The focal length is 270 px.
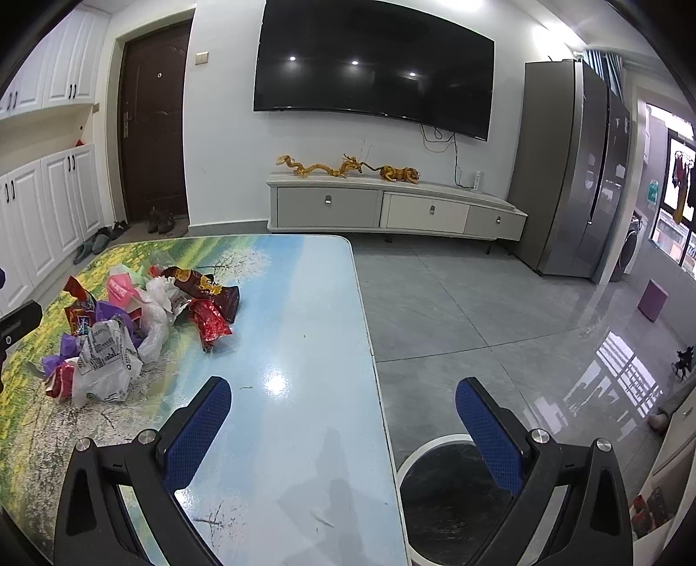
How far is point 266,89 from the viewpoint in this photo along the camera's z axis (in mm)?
1130

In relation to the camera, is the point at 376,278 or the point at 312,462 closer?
the point at 312,462

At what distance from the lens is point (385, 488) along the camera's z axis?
162 mm

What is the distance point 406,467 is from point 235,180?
5.737 feet

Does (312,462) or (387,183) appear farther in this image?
(387,183)

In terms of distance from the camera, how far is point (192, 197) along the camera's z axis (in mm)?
1509

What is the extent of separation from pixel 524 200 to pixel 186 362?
2309 mm

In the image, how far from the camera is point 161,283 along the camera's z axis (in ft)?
0.882

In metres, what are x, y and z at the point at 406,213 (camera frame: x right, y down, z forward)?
(0.382, -0.547, 1.537)

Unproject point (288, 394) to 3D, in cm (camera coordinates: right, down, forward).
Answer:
(-4.9, 8.1, 22.6)

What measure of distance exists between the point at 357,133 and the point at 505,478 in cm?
179.0

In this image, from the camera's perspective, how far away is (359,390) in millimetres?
236

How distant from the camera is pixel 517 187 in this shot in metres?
1.696

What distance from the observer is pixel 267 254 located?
0.437 meters

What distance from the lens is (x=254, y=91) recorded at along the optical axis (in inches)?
46.20

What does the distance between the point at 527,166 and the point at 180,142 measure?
288.2cm

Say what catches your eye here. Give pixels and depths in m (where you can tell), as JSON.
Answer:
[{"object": "white-rimmed bin", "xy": [448, 492], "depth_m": 0.448}, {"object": "TV cabinet", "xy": [391, 208], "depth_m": 1.504}, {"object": "wall-mounted TV", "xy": [374, 65]}, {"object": "grey fridge", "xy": [579, 174]}, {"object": "purple stool", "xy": [652, 305]}]

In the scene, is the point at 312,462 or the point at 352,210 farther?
the point at 352,210
